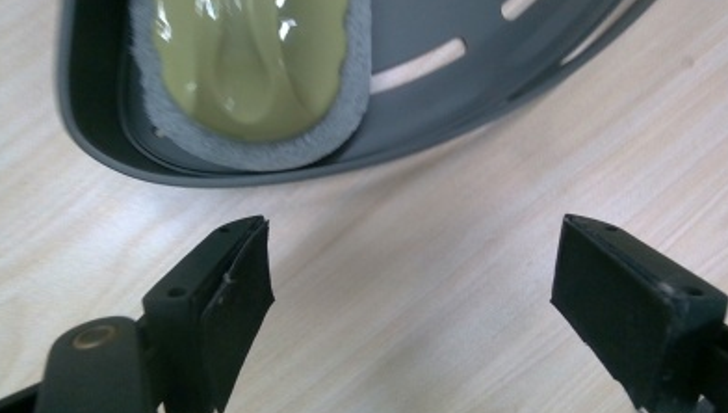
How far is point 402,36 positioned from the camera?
169 mm

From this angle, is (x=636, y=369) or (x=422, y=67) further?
(x=422, y=67)

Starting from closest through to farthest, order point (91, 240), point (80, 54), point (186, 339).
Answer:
point (186, 339), point (80, 54), point (91, 240)

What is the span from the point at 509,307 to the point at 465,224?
1.86 inches

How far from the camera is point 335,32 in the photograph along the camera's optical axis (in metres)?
0.137

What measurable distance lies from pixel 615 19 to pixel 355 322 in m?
0.178

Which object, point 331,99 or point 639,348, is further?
point 331,99

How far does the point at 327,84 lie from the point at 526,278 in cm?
12.8

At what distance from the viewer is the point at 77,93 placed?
0.126 m

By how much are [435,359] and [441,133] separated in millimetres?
105

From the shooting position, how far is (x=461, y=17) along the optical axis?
0.171 meters

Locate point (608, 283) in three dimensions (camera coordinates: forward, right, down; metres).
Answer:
(0.078, 0.048, 0.015)

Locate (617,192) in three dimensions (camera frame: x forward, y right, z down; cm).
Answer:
(19.0, 12.2, -0.7)

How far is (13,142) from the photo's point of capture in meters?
0.156

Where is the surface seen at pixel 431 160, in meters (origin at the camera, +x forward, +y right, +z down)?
(0.178, 0.030, -0.020)

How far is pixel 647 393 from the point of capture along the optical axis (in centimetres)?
6.8

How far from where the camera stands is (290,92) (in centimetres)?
12.8

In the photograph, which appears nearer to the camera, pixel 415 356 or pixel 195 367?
pixel 195 367

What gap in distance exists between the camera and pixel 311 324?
0.586 ft

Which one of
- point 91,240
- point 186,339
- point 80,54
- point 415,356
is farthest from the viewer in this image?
point 415,356

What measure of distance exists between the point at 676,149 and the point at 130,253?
0.253 meters

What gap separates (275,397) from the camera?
0.180 m

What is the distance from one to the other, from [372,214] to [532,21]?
4.32 inches
